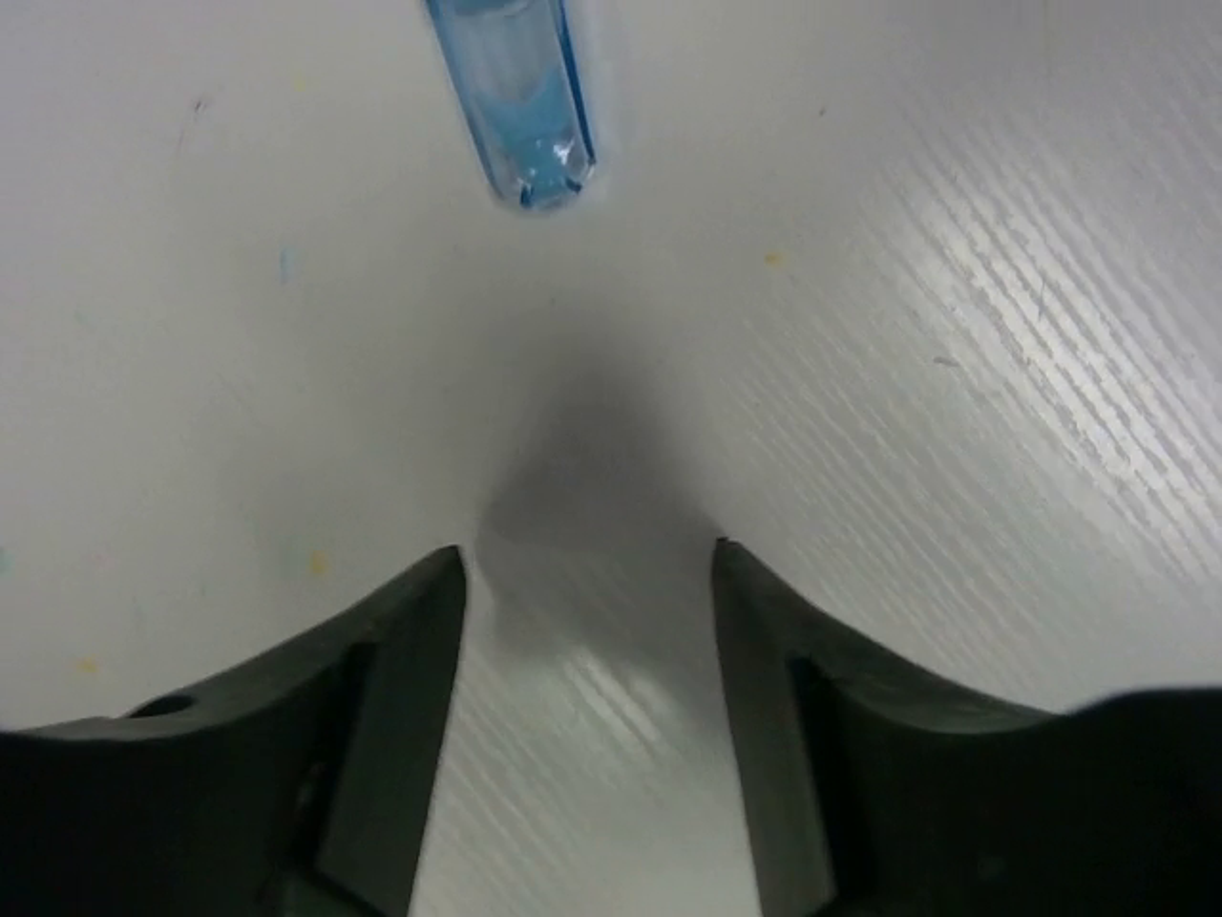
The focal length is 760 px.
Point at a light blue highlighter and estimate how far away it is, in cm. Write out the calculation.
Pixel: (506, 48)
Endpoints: (464, 110), (579, 87)
Size in the image = √((579 - 464)² + (110 - 87)²) = 117 px
True size ≈ 2.2 cm
Depth = focal length × true size / size in the image = 760 × 2.2 / 117 = 14.3 cm
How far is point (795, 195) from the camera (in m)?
0.135
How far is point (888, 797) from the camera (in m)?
0.056
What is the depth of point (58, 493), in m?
0.174
